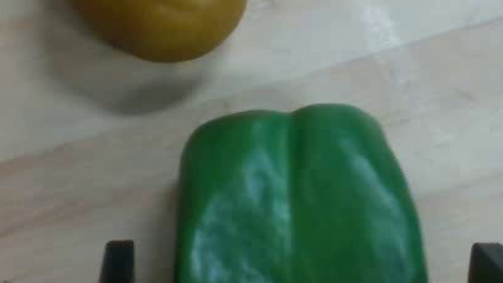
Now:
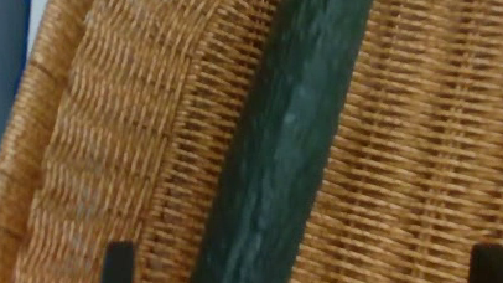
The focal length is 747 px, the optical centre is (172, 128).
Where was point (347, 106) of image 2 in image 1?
out of view
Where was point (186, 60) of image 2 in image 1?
out of view
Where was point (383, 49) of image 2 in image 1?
out of view
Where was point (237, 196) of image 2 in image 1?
out of view
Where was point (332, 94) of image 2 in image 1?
out of view
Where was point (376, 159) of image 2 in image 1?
out of view
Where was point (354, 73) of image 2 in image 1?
out of view
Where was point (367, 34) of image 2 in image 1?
out of view
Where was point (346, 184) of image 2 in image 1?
out of view
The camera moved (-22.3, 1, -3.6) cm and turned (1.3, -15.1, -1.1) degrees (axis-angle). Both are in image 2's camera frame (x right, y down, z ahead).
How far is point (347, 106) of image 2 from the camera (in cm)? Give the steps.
Match in image 1: out of view, so can't triangulate
Depth by eye ~ 33.3 cm
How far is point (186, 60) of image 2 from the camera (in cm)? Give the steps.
Match in image 1: out of view, so can't triangulate
Depth by eye ~ 36.0 cm
